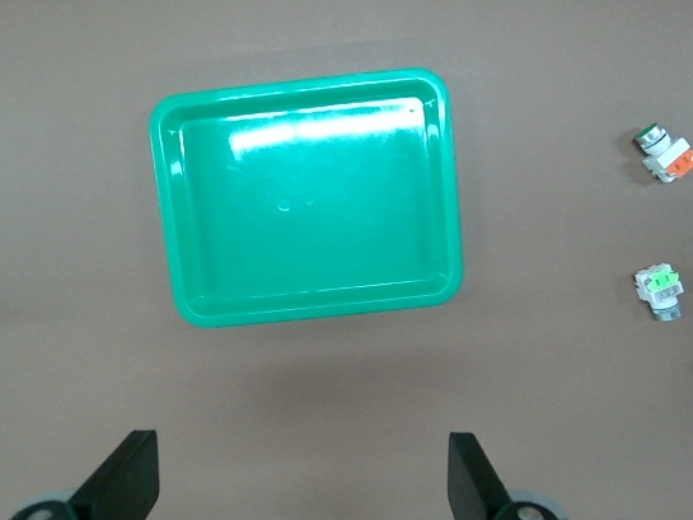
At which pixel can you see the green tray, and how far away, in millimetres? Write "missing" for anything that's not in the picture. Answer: 308,309, 560 millimeters
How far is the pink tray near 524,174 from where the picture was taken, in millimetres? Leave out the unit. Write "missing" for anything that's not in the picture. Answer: missing
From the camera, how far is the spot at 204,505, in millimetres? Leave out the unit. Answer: 623
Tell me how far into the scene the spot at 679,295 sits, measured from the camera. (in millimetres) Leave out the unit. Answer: 596
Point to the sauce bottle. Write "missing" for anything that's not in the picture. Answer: missing
